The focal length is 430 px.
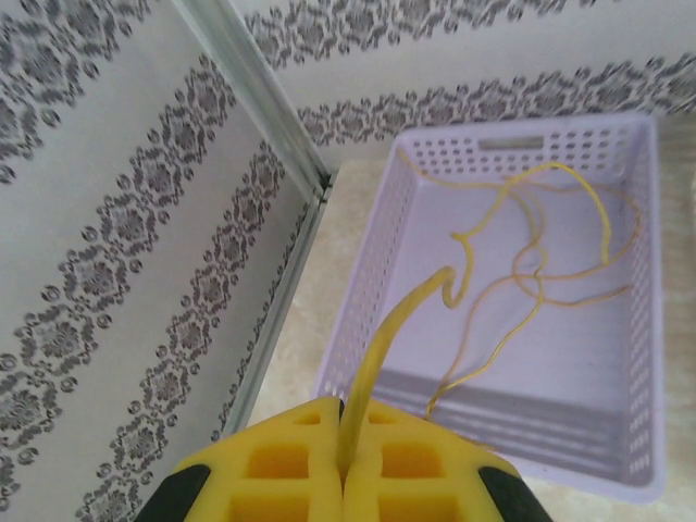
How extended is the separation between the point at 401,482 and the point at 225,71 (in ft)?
1.752

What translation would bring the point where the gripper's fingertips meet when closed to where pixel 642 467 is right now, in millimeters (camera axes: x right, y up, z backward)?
(202, -102, -190)

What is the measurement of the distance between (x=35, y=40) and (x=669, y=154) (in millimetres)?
602

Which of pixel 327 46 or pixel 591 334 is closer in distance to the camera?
pixel 591 334

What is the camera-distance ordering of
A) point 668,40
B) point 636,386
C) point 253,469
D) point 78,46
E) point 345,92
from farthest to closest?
1. point 345,92
2. point 668,40
3. point 78,46
4. point 636,386
5. point 253,469

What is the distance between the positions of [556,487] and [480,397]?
9.0 centimetres

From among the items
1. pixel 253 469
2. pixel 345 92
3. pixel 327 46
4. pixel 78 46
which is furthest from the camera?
pixel 345 92

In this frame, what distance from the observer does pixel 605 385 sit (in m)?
0.362

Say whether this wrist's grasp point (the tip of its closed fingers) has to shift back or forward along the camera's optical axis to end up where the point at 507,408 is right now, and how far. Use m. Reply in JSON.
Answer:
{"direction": "forward", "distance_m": 0.289}

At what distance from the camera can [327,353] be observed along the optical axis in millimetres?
388

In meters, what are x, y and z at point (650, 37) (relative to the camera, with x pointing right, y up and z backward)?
(0.280, 0.205, -0.382)

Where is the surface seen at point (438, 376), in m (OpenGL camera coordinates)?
(0.097, -0.110, -0.421)

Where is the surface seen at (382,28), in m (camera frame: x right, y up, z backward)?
(0.044, 0.247, -0.445)

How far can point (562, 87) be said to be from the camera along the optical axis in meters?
0.445

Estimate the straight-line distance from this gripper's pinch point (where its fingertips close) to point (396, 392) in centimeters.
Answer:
35.3

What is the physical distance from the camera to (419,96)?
50.6 centimetres

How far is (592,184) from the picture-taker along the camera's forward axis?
46.2 cm

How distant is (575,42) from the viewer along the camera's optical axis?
403 millimetres

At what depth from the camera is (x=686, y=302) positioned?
1.224 ft

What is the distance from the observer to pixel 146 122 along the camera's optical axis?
0.419m

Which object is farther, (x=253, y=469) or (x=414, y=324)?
(x=414, y=324)

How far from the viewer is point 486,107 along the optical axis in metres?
0.493

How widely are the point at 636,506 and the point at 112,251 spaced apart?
18.92 inches

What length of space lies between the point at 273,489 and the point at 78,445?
1.342ft

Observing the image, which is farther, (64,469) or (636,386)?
(64,469)

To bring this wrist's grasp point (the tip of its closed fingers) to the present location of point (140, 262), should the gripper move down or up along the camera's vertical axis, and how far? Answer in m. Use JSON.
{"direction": "up", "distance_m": 0.036}

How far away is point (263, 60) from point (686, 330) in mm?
519
